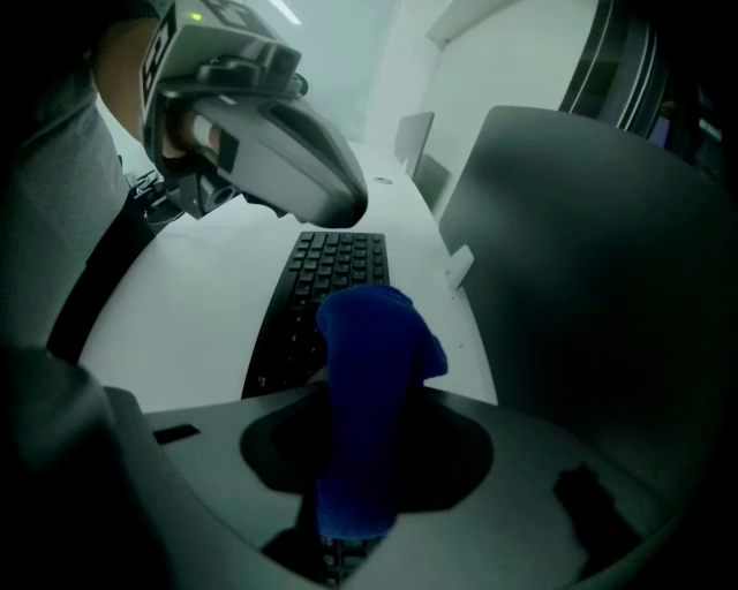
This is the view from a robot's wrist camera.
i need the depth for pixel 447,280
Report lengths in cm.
The camera is 24.7 centimetres from pixel 447,280.
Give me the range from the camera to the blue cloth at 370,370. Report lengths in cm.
Estimated at 7.7 centimetres.
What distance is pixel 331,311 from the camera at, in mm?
About 95 millimetres from the camera.
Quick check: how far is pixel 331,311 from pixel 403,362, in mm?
approx 47 millimetres
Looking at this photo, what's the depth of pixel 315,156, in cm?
6.7 centimetres, roughly.
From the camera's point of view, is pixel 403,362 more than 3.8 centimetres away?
Yes.
